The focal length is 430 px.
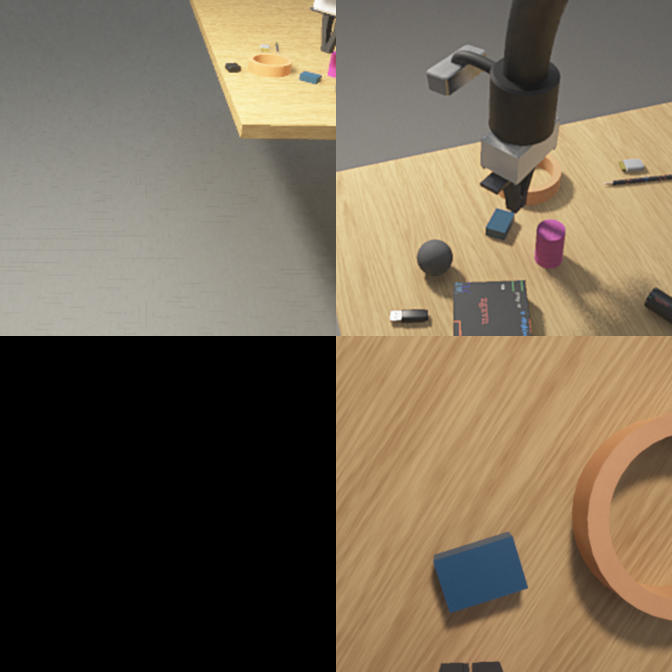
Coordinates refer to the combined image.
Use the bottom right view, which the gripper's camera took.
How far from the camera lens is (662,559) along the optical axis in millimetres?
224

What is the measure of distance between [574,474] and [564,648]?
0.292ft

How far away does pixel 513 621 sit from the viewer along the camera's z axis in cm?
21.7

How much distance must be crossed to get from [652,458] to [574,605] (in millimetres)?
83

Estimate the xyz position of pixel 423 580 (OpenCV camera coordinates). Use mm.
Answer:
(-40, 38, 209)

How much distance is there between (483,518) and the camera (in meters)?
0.210

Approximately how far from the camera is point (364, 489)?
7.93 inches

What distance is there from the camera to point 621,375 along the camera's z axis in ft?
0.700

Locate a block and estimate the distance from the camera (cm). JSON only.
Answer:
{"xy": [480, 571], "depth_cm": 19.8}

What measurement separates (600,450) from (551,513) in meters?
0.038

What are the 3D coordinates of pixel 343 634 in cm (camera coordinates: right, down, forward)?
(-7.9, 6.5, 20.6)

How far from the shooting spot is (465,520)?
209mm

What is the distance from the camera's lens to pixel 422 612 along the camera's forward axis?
0.690ft

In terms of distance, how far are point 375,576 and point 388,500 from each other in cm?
3.8

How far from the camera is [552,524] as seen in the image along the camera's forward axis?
215 mm
